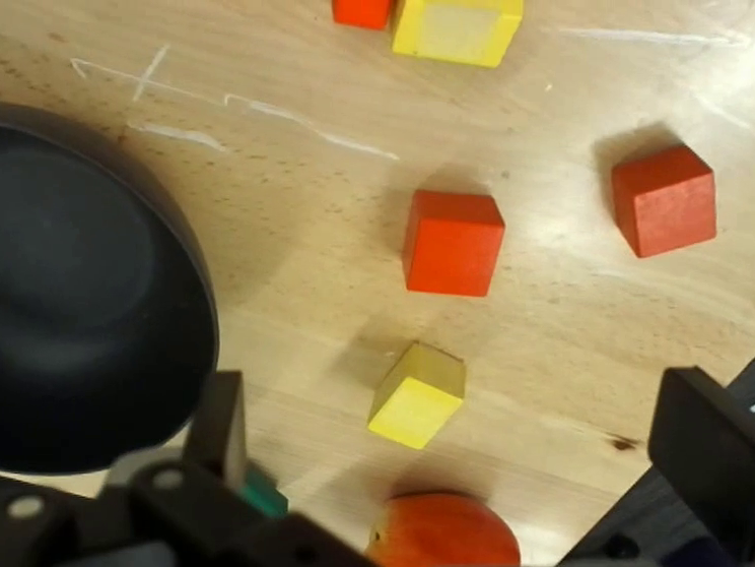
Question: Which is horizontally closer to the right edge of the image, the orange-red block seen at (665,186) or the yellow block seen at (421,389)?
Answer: the orange-red block

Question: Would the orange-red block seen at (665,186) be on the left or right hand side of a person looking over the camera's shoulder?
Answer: right

